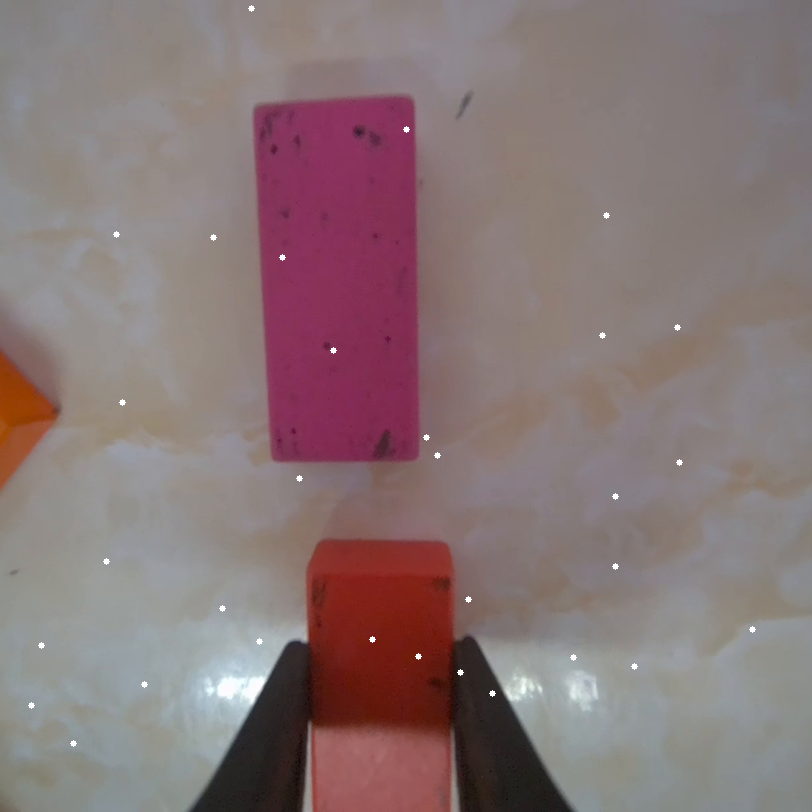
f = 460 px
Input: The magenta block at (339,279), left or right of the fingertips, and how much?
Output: left 0.7 centimeters
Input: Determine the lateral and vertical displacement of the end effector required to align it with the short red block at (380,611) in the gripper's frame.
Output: right 0.1 centimeters; up 1.7 centimeters
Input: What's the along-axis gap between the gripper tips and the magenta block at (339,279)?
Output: 2.2 centimeters
